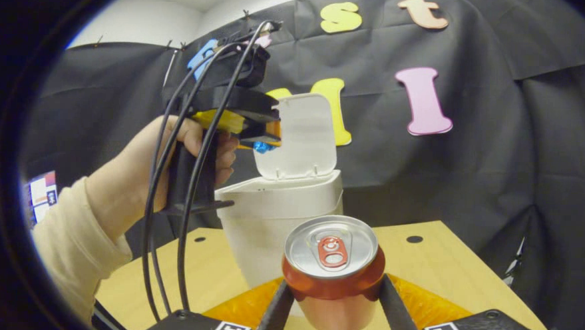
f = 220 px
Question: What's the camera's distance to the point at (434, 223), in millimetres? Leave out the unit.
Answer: 632

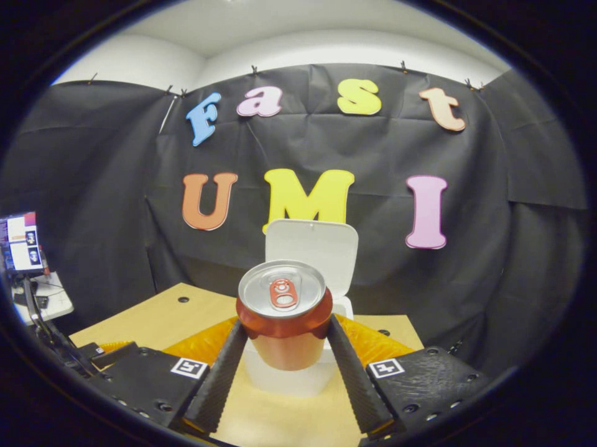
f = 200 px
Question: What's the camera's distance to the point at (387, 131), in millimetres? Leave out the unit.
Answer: 662

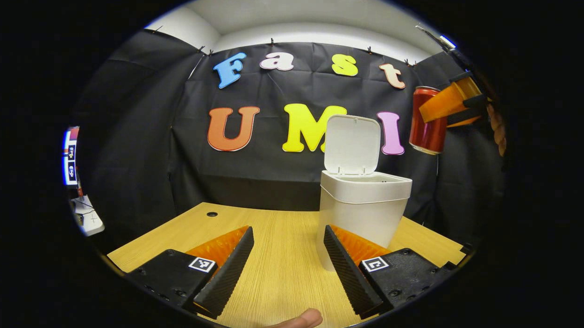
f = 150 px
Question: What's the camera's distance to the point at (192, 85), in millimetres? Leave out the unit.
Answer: 694

